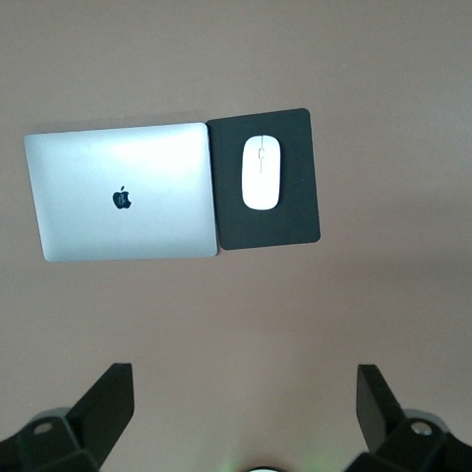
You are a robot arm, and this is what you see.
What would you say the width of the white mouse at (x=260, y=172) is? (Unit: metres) It's about 0.060 metres across.
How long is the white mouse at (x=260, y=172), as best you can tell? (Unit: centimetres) I'd say 11.2 centimetres.
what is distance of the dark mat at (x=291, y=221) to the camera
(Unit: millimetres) Around 611 millimetres.
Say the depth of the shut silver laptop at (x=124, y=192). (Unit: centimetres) Roughly 61.1 centimetres.
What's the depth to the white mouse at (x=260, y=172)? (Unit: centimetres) It's about 58.1 centimetres away.
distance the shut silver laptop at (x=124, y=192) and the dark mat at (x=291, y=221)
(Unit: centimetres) Close to 27.3 centimetres.
